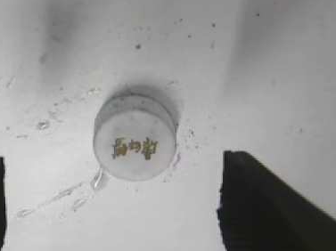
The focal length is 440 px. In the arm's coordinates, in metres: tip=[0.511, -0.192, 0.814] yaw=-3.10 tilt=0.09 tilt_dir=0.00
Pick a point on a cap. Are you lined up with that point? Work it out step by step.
Cap: pixel (134, 136)
Where the gripper would land: (120, 137)
Offset right in the image ≈ 0.004 m
Offset up in the image ≈ 0.001 m
Image right, in the arm's axes = (cos(yaw), sin(yaw)) = (cos(-3.10), sin(-3.10)) = (-0.999, -0.042)
Image up, in the arm's axes = (-sin(yaw), cos(yaw)) = (0.042, -0.999)
Move = offset right × image right + offset up × image up = 0.004 × (-0.999, -0.042) + 0.001 × (0.042, -0.999) = (-0.004, -0.001) m
New position = tip + move = (0.511, -0.192) + (-0.004, -0.001) = (0.507, -0.193) m
Length of the move = √((-0.004)² + (-0.001)²) = 0.004 m
Lined up (within 0.02 m)? 0.004 < 0.02, so yes
